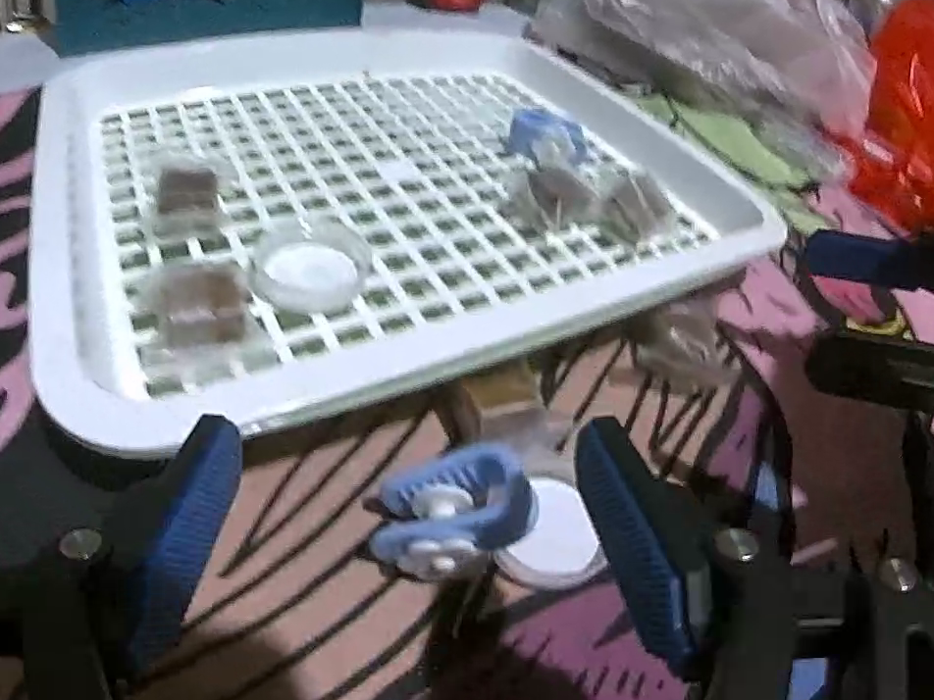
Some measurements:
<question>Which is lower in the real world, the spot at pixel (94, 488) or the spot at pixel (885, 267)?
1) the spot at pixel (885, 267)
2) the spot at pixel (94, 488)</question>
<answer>2</answer>
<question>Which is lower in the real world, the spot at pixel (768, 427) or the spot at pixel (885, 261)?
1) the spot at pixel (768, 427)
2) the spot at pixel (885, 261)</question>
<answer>1</answer>
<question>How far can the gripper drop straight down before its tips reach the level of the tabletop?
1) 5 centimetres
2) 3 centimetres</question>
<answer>1</answer>
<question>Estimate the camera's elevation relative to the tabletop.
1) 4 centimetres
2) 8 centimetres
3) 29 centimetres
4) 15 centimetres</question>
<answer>4</answer>
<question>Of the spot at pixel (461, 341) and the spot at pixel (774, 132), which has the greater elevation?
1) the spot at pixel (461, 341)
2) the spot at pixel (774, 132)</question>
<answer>1</answer>
